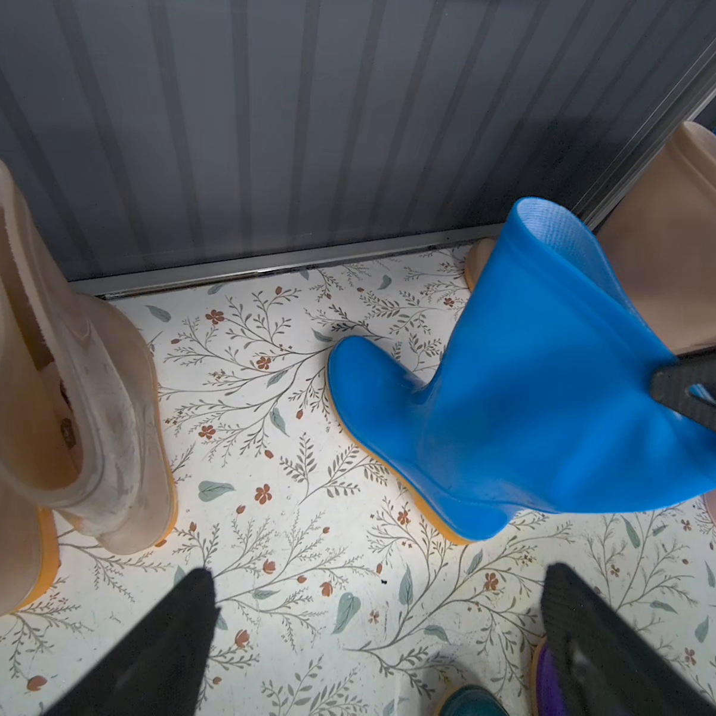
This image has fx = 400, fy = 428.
hand lateral shift for the bright blue rubber rain boot at column 537, row 426: 9.9 cm right.
the bright blue rubber rain boot at column 537, row 426 distance along gripper axis: 13.8 cm.
